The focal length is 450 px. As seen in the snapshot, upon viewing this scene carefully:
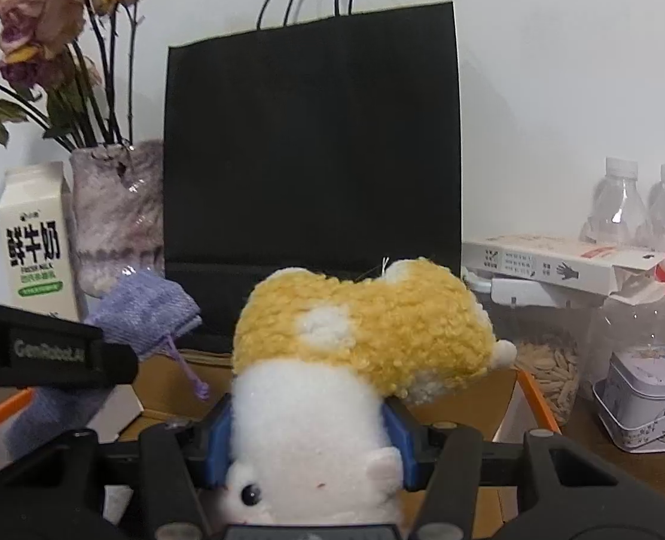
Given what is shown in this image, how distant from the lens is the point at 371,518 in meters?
0.09

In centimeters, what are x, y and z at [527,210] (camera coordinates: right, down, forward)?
(19.0, -6.0, 40.2)

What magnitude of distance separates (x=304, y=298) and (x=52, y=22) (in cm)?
33.9

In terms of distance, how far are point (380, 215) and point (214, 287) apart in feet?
0.52

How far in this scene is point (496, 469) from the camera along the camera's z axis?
86 millimetres

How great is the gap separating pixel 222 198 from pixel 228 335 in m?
0.12

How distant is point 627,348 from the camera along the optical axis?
32.9cm

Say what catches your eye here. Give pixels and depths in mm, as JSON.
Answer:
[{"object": "tin", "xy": [659, 400], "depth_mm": 264}, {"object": "plush toy", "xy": [357, 329], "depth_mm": 140}]

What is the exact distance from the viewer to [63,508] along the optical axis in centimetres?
5.2

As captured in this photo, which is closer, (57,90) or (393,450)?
(393,450)

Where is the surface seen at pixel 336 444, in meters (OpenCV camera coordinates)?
(0.001, 0.044, 0.106)

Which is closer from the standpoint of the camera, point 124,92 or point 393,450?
point 393,450

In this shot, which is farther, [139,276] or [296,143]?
[296,143]

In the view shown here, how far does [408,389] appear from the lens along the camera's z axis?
14.3 cm

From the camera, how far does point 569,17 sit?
34.4cm

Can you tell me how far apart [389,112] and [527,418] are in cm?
22.6

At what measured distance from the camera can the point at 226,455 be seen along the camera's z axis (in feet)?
0.34

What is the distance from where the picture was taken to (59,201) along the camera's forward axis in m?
0.38
